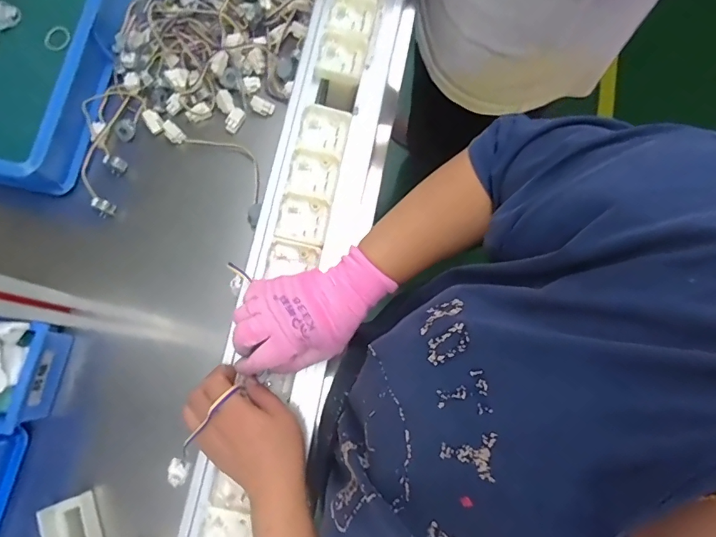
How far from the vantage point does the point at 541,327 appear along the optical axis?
233 millimetres

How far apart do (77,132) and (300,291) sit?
44.1 centimetres

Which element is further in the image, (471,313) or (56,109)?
(56,109)

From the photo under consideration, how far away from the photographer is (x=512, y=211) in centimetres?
29.0

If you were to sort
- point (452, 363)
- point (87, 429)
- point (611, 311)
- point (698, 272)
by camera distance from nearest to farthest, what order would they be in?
point (698, 272) → point (611, 311) → point (452, 363) → point (87, 429)

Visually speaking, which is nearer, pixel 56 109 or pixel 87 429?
pixel 56 109

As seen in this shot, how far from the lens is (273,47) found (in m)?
0.630

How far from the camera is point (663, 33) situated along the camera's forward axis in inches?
39.27

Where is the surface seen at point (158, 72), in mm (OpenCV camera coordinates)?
(-286, -279, 609)

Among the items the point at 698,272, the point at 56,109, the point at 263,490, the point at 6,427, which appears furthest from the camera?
the point at 56,109

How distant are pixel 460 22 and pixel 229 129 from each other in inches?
13.67

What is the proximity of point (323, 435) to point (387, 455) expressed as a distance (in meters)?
0.170

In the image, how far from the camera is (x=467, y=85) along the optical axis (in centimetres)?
66.9

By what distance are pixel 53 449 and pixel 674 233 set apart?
0.676 meters

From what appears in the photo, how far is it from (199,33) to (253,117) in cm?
13.7

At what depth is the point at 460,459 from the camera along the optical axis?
0.244m

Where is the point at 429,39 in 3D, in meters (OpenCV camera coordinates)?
(0.106, -0.348, 0.683)

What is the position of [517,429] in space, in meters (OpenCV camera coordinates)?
(0.079, 0.080, 0.229)

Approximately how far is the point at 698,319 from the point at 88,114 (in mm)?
680

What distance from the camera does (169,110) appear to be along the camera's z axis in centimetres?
60.3

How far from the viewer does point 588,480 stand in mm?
195

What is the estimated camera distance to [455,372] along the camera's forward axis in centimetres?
26.2
